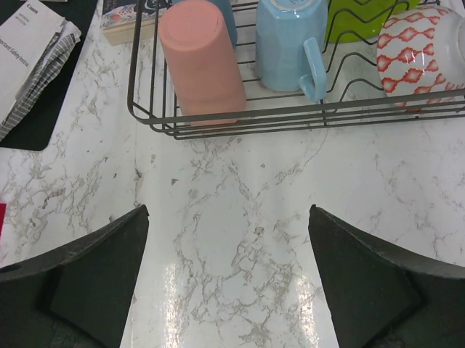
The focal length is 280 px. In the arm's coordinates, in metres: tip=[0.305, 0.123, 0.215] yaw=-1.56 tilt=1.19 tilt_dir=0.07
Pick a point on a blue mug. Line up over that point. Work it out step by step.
Blue mug: at (287, 44)
Spot straight below the gripper: (253, 244)
Offset right in the picture ≈ 0.047 m
Offset up in the picture ≈ 0.191 m
Picture right, in the arm's axes = (cos(yaw), sin(yaw)) = (cos(-1.56), sin(-1.56)) = (0.011, -1.000)
Picture up, in the arm's axes = (-sin(yaw), cos(yaw)) = (1.000, 0.011)
Move = offset right × picture right + offset up × picture up = 0.047 × (0.011, -1.000) + 0.191 × (1.000, 0.011) = (0.192, -0.045) m
Goal = tip + move = (0.305, 0.123) + (0.192, -0.045) = (0.497, 0.078) m
Length of the move = √(0.192² + (-0.045)²) = 0.197 m
Already lined up (within 0.02 m)? 0.197 ≥ 0.02, so no
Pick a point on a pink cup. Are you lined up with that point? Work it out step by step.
Pink cup: at (199, 62)
Spot straight below the gripper: (253, 244)
Offset right in the picture ≈ -0.036 m
Offset up in the picture ≈ 0.154 m
Picture right, in the arm's axes = (cos(yaw), sin(yaw)) = (cos(-1.56), sin(-1.56)) = (0.011, -1.000)
Picture up, in the arm's axes = (-sin(yaw), cos(yaw)) = (1.000, 0.011)
Move = offset right × picture right + offset up × picture up = -0.036 × (0.011, -1.000) + 0.154 × (1.000, 0.011) = (0.154, 0.038) m
Goal = tip + move = (0.305, 0.123) + (0.154, 0.038) = (0.459, 0.161) m
Length of the move = √(0.154² + 0.038²) = 0.159 m
Lined up (within 0.02 m)? 0.159 ≥ 0.02, so no
